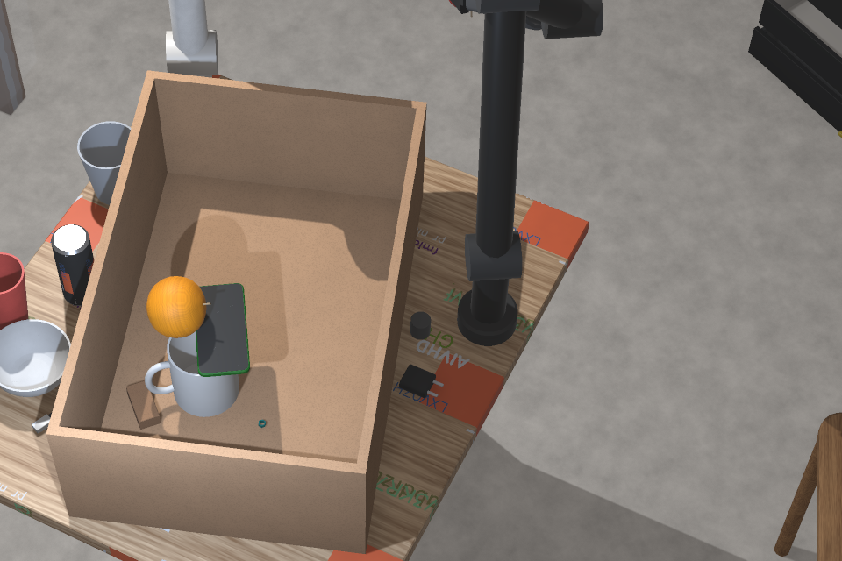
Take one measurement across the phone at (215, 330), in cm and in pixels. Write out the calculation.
Actual size ≈ 7.0 cm
Edges: (195, 332), (247, 328)
Apparent size = √((247 − 195)² + (332 − 328)²) = 52 px
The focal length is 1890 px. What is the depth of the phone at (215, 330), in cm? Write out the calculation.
Distance = focal length × actual size ÷ apparent size = 1890 × 7.0 ÷ 52 = 254.4 cm
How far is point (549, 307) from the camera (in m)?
3.80
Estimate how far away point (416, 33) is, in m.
4.21
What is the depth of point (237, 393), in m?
2.62
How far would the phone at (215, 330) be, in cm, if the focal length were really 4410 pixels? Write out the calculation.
Distance = focal length × actual size ÷ apparent size = 4410 × 7.0 ÷ 52 = 593.7 cm
